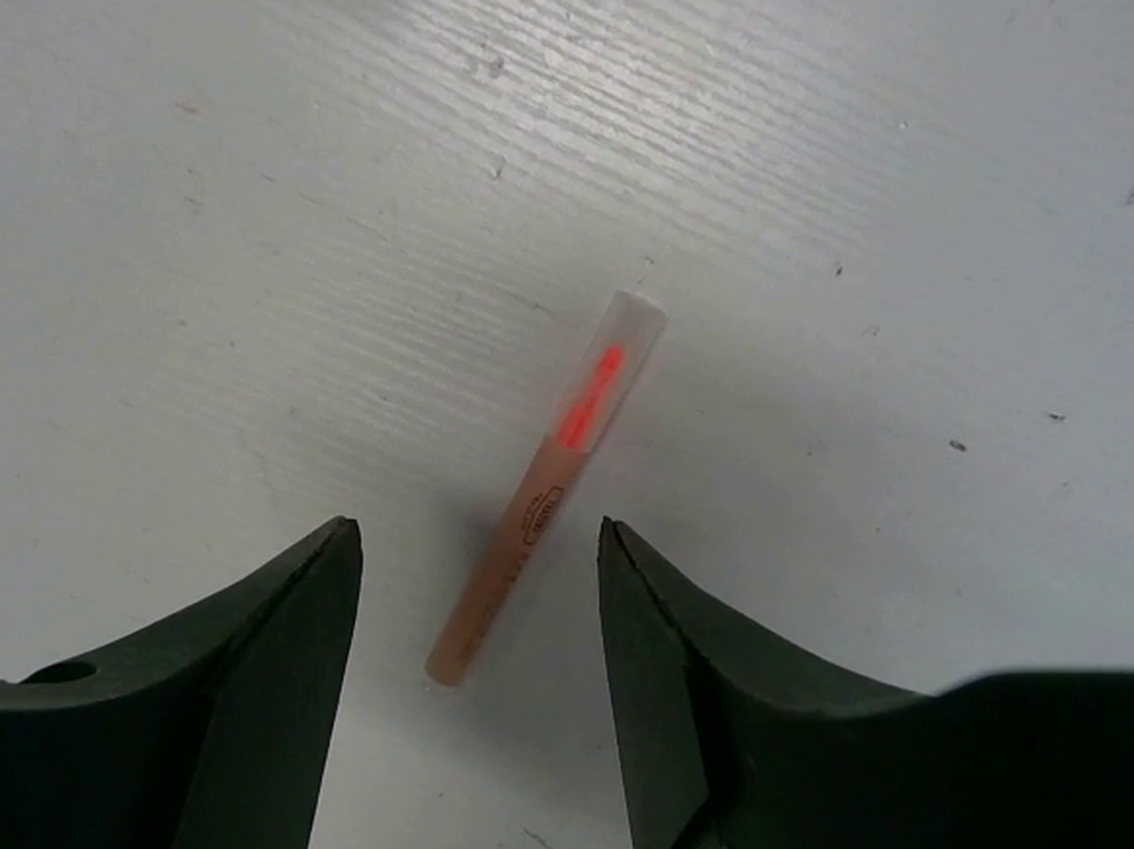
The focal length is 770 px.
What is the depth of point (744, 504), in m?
0.192
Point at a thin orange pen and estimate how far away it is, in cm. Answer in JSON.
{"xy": [629, 328], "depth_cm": 18.0}
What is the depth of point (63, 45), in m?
0.183
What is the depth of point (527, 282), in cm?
18.4
